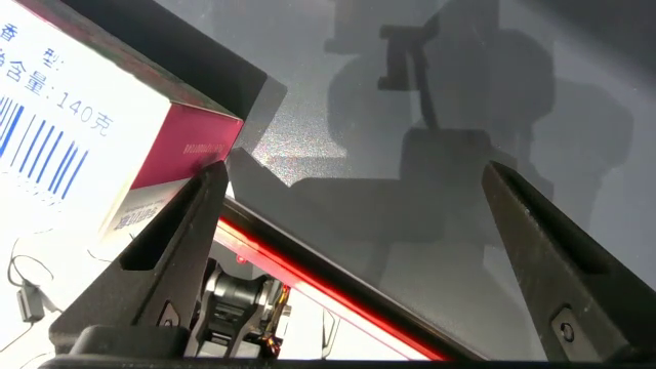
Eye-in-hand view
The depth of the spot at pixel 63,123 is 8.7cm.
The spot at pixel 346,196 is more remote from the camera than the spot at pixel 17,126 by 6.1cm.
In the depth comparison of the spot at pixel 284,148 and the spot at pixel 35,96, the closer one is the spot at pixel 35,96.
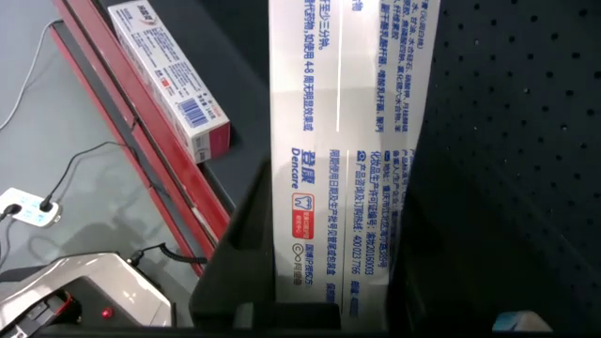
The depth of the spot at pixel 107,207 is 112.7cm.
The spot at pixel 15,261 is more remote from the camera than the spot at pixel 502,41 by 73.5cm.
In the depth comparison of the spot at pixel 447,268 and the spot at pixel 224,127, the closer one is the spot at pixel 447,268.
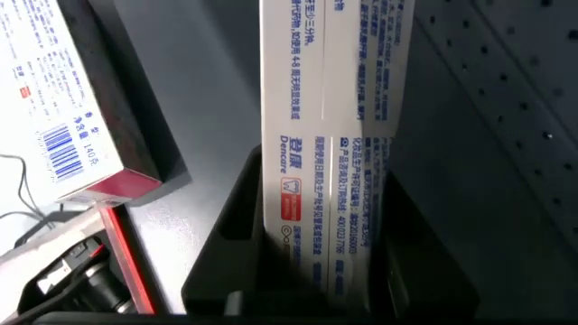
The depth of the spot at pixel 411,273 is 7.1cm.
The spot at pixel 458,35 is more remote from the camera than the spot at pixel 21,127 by 6.0cm.
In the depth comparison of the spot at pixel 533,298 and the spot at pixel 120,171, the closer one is the spot at pixel 120,171.
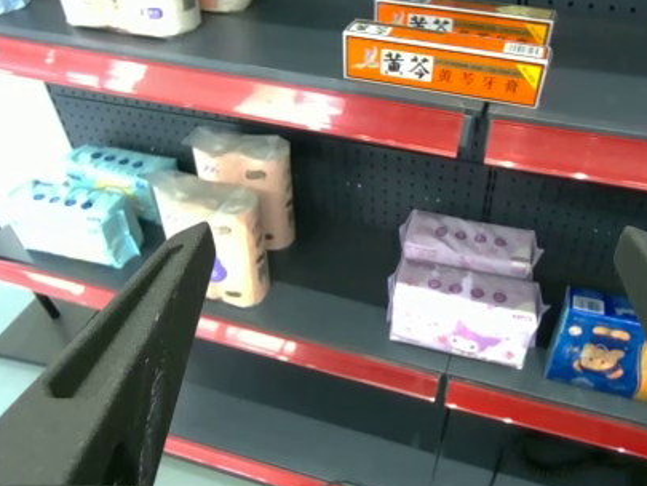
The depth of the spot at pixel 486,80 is 44.2cm.
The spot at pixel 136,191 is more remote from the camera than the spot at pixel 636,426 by 25.6cm.
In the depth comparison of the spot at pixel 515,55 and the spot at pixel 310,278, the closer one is the spot at pixel 515,55.
